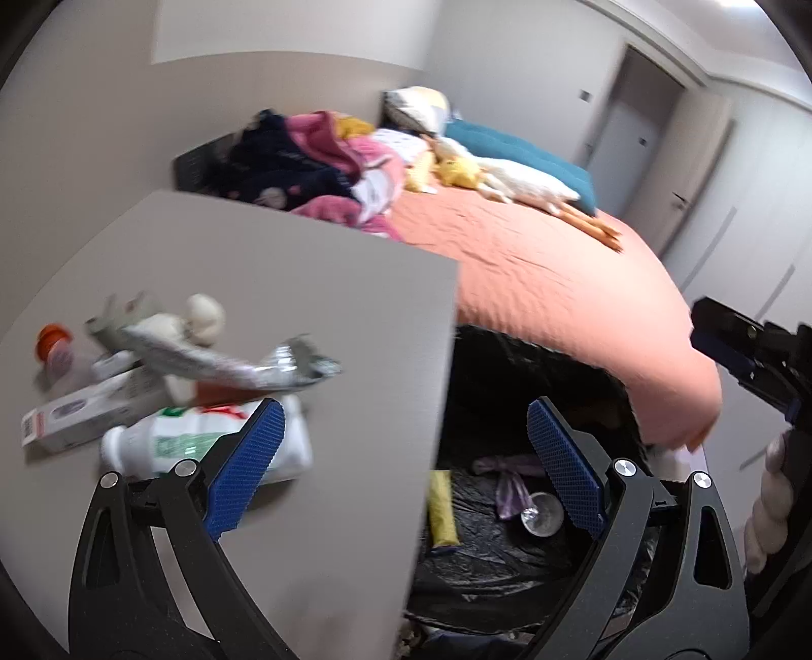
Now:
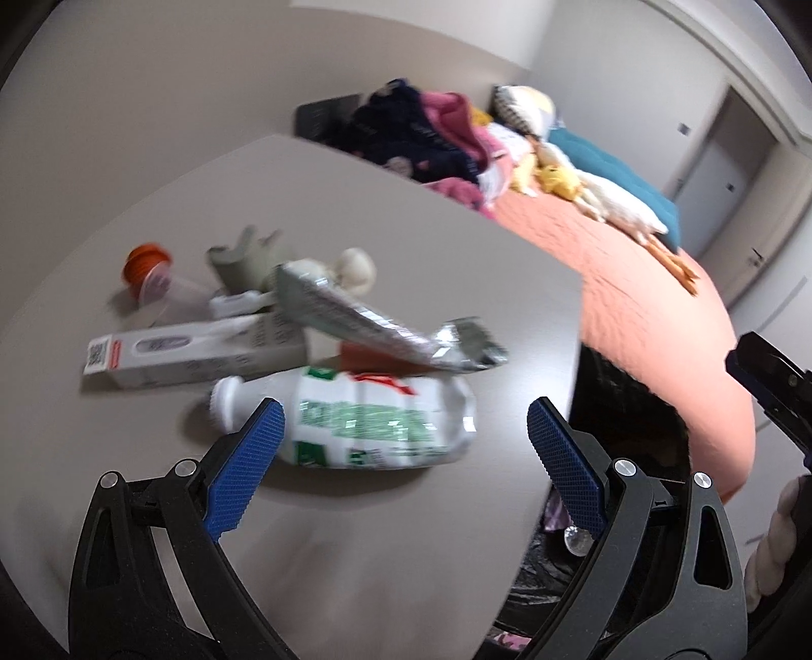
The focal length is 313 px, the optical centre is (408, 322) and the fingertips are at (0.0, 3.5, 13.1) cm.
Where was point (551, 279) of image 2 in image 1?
[424, 276]
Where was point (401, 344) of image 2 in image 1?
[225, 375]
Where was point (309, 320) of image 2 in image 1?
[159, 367]
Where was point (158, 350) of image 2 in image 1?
[66, 415]
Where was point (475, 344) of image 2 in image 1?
[305, 360]
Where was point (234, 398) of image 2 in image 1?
[118, 444]
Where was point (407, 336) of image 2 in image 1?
[230, 366]
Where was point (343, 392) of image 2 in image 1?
[188, 425]
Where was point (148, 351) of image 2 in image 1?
[60, 417]
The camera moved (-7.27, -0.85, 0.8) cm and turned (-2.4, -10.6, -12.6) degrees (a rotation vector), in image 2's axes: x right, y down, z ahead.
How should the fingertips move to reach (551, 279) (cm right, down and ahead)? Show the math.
Same point in image 1: (424, 276)
Lens distortion: too large to triangulate
Depth: about 31.6 cm
Right of the camera: about 15.7 cm
Down from the camera: about -4.7 cm
From the fingertips = (right, down, depth) - fingertips = (15.7, -4.7, 31.6) - (0.0, 3.5, 13.1) = (15.7, -8.2, 18.5) cm
Is that point where the fingertips would close? no
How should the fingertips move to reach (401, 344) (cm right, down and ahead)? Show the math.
Same point in image 1: (225, 375)
Lens distortion: too large to triangulate
Depth: about 16.5 cm
Right of the camera = (x - centre x) * depth / focal length = (401 - 408) * 16.5 / 313 = -0.4 cm
Down from the camera = (y - centre y) * depth / focal length = (344 - 322) * 16.5 / 313 = 1.2 cm
From the fingertips = (right, down, depth) - fingertips = (-0.4, 1.2, 16.5) - (0.0, 3.5, 13.1) = (-0.4, -2.3, 3.4) cm
Is that point where the fingertips would close? no
